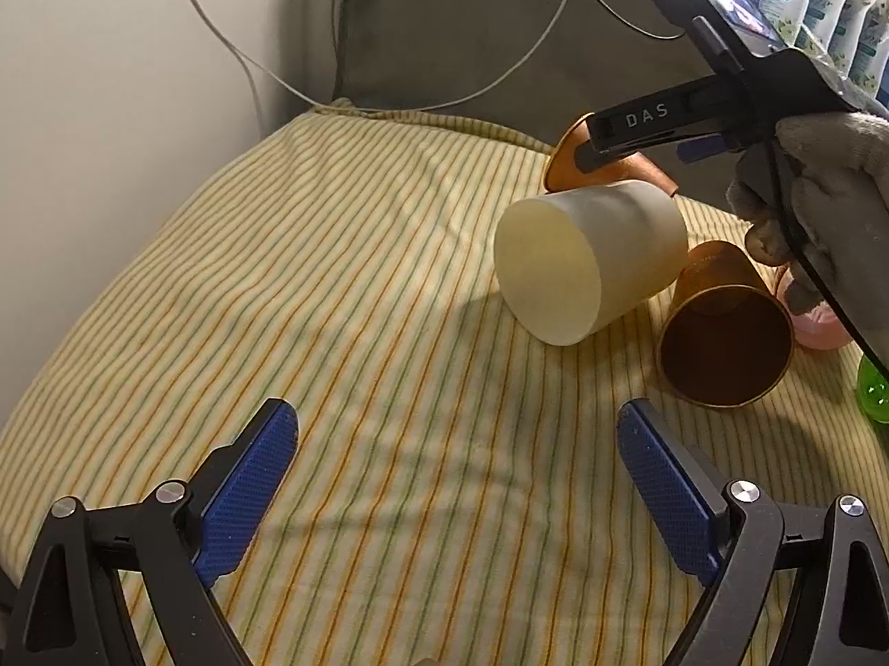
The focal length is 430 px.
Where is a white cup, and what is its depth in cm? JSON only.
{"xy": [578, 257], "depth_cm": 18.0}
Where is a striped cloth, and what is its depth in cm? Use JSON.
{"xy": [459, 513], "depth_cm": 14.3}
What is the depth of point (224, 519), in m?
0.067
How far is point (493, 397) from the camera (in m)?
0.185
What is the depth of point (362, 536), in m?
0.131
